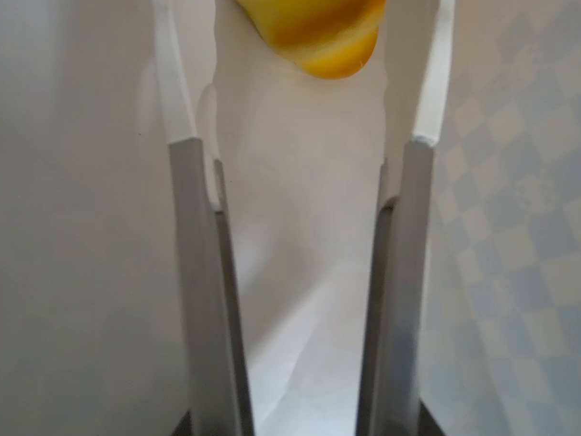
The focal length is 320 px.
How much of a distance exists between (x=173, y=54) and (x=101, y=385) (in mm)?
135

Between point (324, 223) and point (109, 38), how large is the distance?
5.29 inches

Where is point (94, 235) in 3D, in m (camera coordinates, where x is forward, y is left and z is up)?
(0.131, 0.077, -0.006)

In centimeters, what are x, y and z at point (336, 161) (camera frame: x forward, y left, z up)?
(19.4, -2.8, 3.2)

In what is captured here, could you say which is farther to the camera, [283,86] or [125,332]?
[283,86]

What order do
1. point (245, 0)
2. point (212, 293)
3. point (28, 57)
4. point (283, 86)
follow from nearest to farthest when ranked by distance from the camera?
point (212, 293), point (28, 57), point (245, 0), point (283, 86)

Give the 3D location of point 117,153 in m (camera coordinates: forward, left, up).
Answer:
(0.130, 0.069, 0.024)

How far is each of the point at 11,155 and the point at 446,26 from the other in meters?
0.139

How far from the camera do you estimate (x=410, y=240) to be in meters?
0.067

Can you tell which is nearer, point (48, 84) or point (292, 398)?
point (48, 84)

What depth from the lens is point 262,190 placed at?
0.169m

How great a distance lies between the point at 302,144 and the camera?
0.587 feet

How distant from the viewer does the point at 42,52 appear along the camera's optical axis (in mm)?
112

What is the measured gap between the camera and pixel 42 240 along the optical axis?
0.399ft

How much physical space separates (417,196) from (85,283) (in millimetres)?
129

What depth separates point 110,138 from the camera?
128 millimetres

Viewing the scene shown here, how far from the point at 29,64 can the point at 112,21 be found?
32mm

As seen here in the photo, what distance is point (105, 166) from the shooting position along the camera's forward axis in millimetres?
129

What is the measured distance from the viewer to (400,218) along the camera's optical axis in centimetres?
6.7

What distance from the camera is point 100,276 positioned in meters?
0.134

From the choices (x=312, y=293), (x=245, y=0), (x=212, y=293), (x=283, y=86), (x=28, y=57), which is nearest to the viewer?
(x=212, y=293)

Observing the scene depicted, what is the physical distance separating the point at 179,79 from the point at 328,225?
0.143m

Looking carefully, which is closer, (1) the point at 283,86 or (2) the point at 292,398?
(1) the point at 283,86
